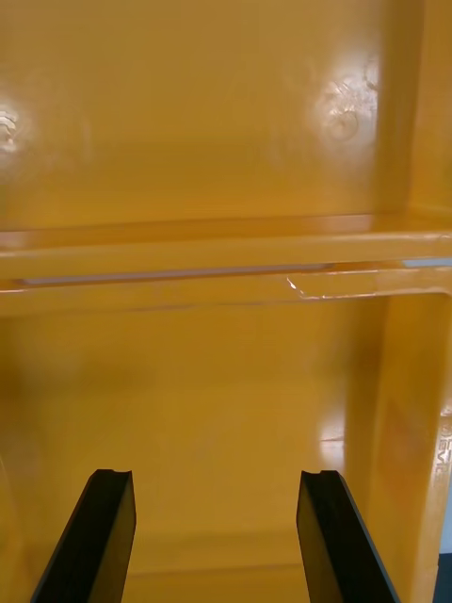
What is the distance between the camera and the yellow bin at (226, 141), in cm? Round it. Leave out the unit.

23

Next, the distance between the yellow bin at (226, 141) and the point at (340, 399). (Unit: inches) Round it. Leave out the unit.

8

